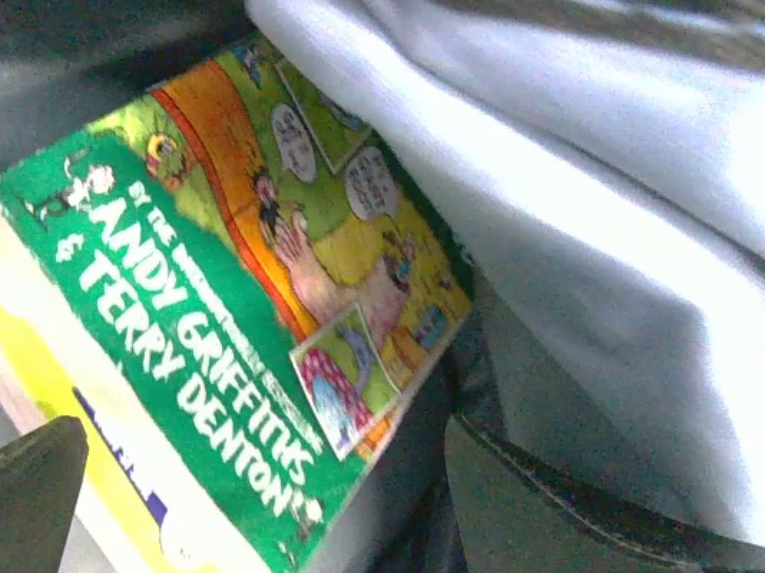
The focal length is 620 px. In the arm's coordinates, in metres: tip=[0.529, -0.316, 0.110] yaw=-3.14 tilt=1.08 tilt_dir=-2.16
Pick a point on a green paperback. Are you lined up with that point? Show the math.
Green paperback: pixel (225, 358)
Where the gripper would land, going straight down: (202, 418)
Gap right in the picture: about 0.008 m
Gap up in the picture: about 0.016 m
Picture right, in the arm's axes = (cos(yaw), sin(yaw)) = (cos(-3.14), sin(-3.14)) = (-1.000, -0.002)
Picture up, in the arm's axes = (-sin(yaw), cos(yaw)) = (0.002, -1.000)
Move = gap right * picture right + gap up * picture up = 0.008 * (-1.000, -0.002) + 0.016 * (0.002, -1.000) = (-0.008, -0.016) m
Target = tip + move = (0.529, -0.316) + (-0.008, -0.016) = (0.521, -0.332) m
Length of the move = sqrt((-0.008)^2 + (-0.016)^2) = 0.018 m
Lined up (within 0.02 m)? 0.018 < 0.02, so yes
